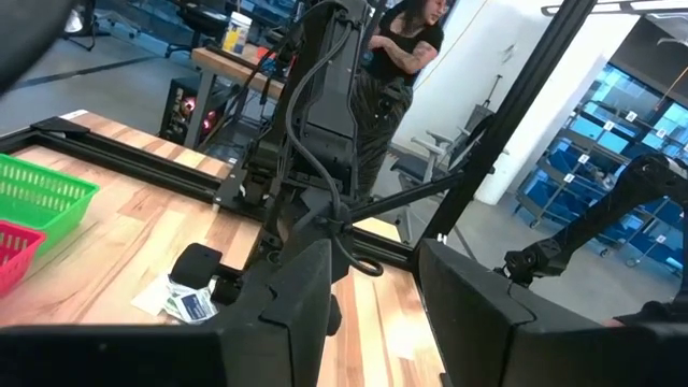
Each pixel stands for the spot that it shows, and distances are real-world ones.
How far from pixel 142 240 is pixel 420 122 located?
4.089m

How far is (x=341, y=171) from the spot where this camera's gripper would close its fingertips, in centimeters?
24.3

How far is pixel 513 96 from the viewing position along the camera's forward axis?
0.579 meters

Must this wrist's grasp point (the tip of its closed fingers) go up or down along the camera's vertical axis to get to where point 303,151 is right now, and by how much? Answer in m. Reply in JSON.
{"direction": "up", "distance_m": 0.062}

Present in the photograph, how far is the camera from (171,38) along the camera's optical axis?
4.026 metres

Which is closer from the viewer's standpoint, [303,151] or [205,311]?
[303,151]

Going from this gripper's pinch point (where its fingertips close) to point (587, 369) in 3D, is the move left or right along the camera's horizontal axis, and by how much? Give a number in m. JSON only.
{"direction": "right", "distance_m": 0.020}

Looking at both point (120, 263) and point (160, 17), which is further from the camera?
point (160, 17)

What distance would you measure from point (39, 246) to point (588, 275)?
468.4cm

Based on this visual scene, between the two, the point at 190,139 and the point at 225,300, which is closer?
the point at 225,300

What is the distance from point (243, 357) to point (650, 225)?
231.31 inches

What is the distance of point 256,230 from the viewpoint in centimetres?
62.8

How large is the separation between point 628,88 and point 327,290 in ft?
17.576

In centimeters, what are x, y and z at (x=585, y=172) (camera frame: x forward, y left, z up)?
(402.5, -279.0, 28.2)

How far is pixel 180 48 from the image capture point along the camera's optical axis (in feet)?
13.280

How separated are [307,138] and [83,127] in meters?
0.550

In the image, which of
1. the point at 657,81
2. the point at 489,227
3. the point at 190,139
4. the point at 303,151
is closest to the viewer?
the point at 303,151

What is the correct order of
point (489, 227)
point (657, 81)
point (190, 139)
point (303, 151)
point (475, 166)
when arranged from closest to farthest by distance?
1. point (303, 151)
2. point (475, 166)
3. point (190, 139)
4. point (489, 227)
5. point (657, 81)

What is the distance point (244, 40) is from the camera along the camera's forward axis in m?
1.915

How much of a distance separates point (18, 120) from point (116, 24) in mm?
2568

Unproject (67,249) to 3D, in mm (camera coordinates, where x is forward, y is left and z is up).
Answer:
(427, 346, -66)

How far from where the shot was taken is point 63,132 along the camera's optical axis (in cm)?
60.4

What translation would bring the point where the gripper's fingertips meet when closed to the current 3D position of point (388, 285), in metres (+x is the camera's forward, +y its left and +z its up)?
(0.546, -0.070, -0.148)

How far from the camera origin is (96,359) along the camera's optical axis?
35 mm

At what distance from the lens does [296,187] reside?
12.71 inches

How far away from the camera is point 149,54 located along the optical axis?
4.100 meters

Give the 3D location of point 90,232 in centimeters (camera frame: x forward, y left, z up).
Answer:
(46.5, 34.5, -4.9)
